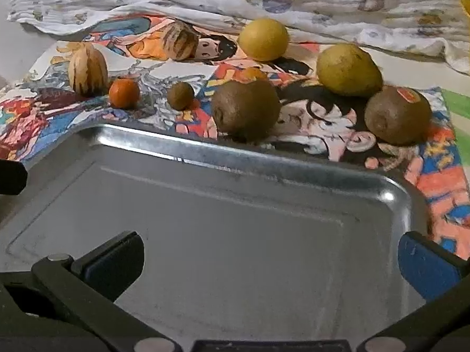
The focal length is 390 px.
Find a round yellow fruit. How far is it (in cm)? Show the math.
Position in the image: (265, 39)
Edges: (248, 23), (281, 56)
Span in the image = √((281 - 248)² + (56 - 23)²) = 47 px
Physical span ≈ 6.0 cm
Depth = focal length × physical span / span in the image = 390 × 6.0 / 47 = 49.8 cm
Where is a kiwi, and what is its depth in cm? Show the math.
Position in the image: (244, 111)
Edges: (211, 110), (279, 110)
Span in the image = 279 - 211 = 68 px
Physical span ≈ 6.0 cm
Depth = focal length × physical span / span in the image = 390 × 6.0 / 68 = 34.4 cm
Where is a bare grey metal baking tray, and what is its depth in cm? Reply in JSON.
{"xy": [261, 243], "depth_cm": 24.7}
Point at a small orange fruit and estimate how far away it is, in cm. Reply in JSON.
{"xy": [124, 94], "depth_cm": 39.0}
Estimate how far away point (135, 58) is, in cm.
51.5
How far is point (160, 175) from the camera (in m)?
0.303
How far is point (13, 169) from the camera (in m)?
0.170
